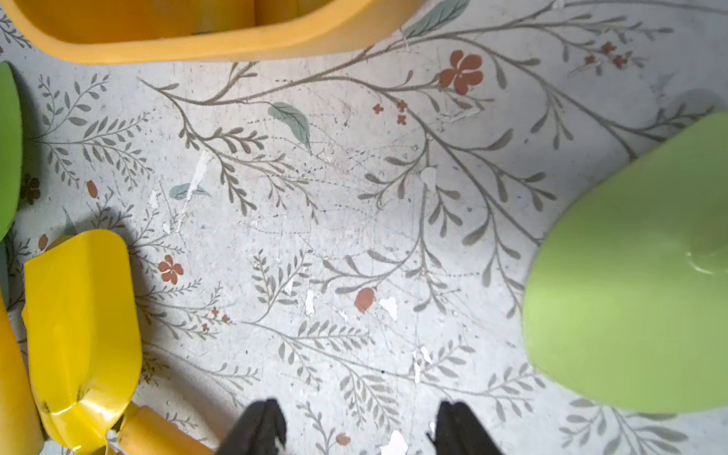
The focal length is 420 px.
Out of the spot at pixel <582, 9> and the spot at pixel <33, 188>, which one is the farther away?
spot at pixel <33, 188>

Determine whether the spot at pixel <114, 71> or the spot at pixel <480, 378> is closer to the camera.
spot at pixel <480, 378>

How much farther from the camera is the spot at pixel <58, 414> than the spot at pixel <534, 443>? Measure in centimetres. Digits only.
3.1

depth from camera for the spot at pixel <247, 96>
Measure in centimetres. Digits only.
18.9

